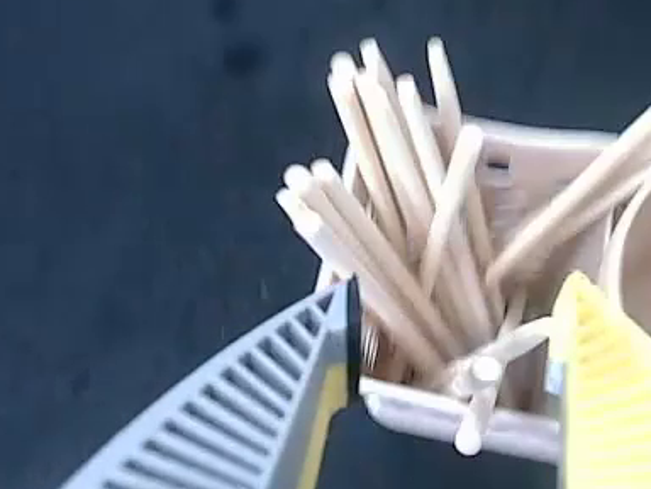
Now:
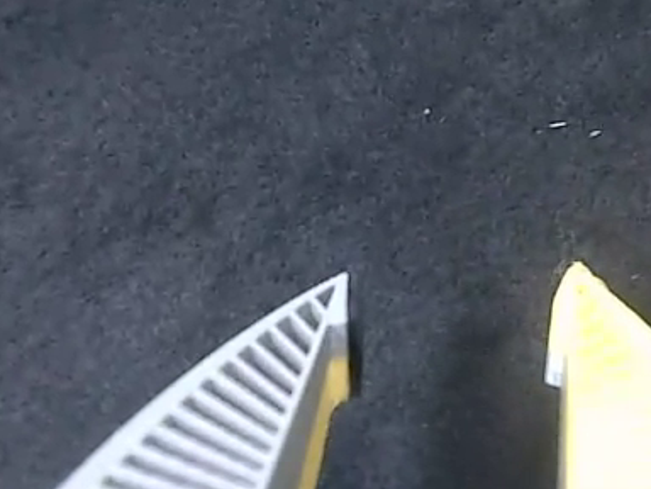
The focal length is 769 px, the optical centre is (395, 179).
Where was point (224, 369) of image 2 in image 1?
on the gripper
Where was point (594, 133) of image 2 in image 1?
hidden
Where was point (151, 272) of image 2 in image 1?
out of view
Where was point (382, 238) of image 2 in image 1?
out of view
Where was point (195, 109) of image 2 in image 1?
hidden
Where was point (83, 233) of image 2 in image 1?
out of view
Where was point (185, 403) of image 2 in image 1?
on the gripper
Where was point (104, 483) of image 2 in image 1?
on the gripper
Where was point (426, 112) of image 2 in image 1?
hidden
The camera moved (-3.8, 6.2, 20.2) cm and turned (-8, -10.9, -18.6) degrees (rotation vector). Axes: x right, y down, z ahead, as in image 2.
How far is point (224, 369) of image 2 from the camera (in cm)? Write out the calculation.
In image 1: it moves with the camera, so can't triangulate
Depth by eye: about 10.3 cm
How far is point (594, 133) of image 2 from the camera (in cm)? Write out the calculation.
In image 1: hidden, so can't triangulate
Depth by eye: about 15.5 cm
